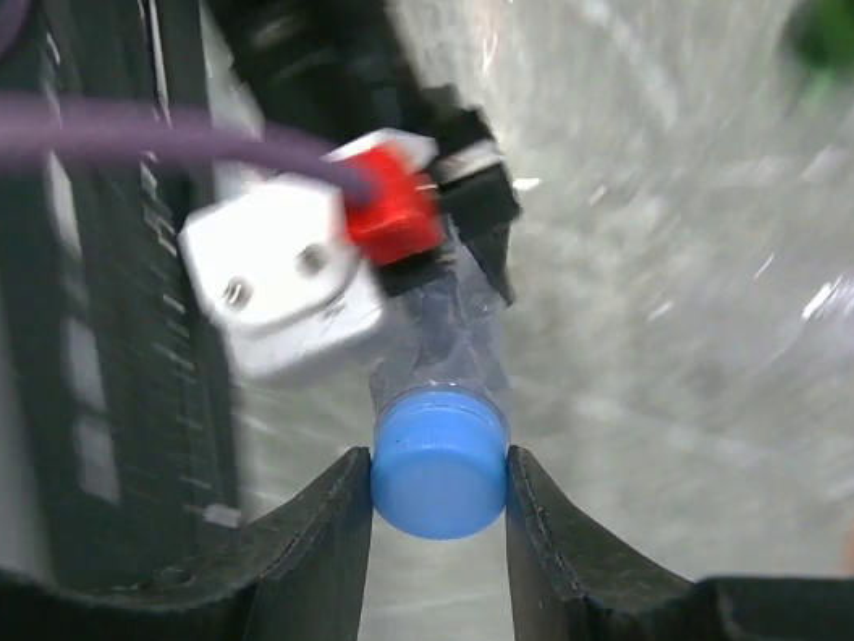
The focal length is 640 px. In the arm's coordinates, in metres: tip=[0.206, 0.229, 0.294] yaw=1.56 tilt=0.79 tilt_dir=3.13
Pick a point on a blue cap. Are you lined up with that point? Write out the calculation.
Blue cap: pixel (442, 441)
Spot straight below the gripper: (437, 463)
Error right in the image ≈ 0.002 m
Error up in the image ≈ 0.008 m
Image right, in the arm's axes = (cos(yaw), sin(yaw)) = (cos(1.56), sin(1.56)) = (0.011, 1.000)
Image up, in the arm's axes = (-sin(yaw), cos(yaw)) = (-1.000, 0.011)
Move = error right × image right + error up × image up = 0.002 × (0.011, 1.000) + 0.008 × (-1.000, 0.011) = (-0.008, 0.002) m
Goal = tip + move = (0.206, 0.229) + (-0.008, 0.002) = (0.198, 0.231) m
Length of the move = √((-0.008)² + 0.002²) = 0.008 m
Lined up (within 0.02 m)? 0.008 < 0.02, so yes
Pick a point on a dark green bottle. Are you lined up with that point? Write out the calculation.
Dark green bottle: pixel (838, 36)
Spot straight below the gripper: (437, 463)
Error right in the image ≈ 0.240 m
Error up in the image ≈ 0.217 m
Image right, in the arm's axes = (cos(yaw), sin(yaw)) = (cos(1.56), sin(1.56)) = (0.011, 1.000)
Image up, in the arm's axes = (-sin(yaw), cos(yaw)) = (-1.000, 0.011)
Move = error right × image right + error up × image up = 0.240 × (0.011, 1.000) + 0.217 × (-1.000, 0.011) = (-0.214, 0.242) m
Goal = tip + move = (0.206, 0.229) + (-0.214, 0.242) = (-0.008, 0.471) m
Length of the move = √((-0.214)² + 0.242²) = 0.323 m
Lined up (within 0.02 m)? 0.323 ≥ 0.02, so no
